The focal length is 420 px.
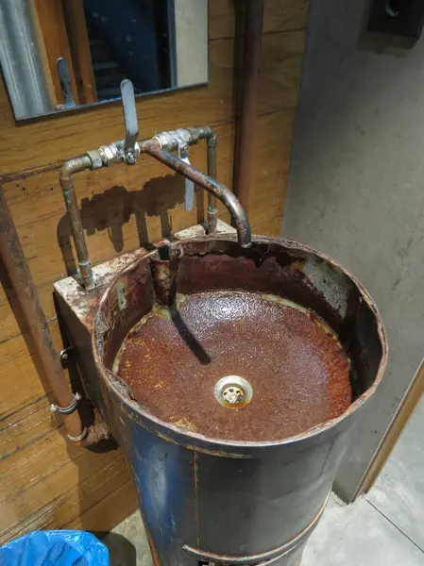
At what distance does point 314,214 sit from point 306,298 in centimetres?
35

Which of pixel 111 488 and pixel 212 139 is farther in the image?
pixel 111 488

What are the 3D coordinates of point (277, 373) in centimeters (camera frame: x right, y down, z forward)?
(13, 18, 82)

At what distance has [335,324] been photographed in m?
0.84

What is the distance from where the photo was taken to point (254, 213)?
1.14m

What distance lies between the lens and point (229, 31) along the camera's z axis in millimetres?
833

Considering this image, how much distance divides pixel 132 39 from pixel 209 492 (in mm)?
753

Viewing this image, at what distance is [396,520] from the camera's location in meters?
1.44

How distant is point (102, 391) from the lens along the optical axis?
0.76m

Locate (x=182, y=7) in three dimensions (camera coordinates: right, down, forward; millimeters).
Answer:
(-52, -494, 743)

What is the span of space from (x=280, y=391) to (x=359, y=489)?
3.04ft

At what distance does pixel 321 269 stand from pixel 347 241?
0.32m

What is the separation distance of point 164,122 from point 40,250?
0.35 meters

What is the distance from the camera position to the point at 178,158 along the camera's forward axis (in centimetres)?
71

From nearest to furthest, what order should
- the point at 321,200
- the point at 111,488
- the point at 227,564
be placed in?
the point at 227,564
the point at 321,200
the point at 111,488

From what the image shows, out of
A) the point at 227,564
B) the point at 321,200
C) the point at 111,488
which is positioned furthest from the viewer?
the point at 111,488

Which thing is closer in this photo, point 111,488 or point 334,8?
point 334,8

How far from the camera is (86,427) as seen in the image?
1.02m

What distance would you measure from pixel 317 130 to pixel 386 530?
4.36ft

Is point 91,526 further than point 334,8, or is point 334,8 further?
point 91,526

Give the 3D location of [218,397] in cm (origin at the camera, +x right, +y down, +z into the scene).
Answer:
(1, 22, 78)

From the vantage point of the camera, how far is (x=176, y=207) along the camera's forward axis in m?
0.96

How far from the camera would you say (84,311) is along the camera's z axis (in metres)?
0.76
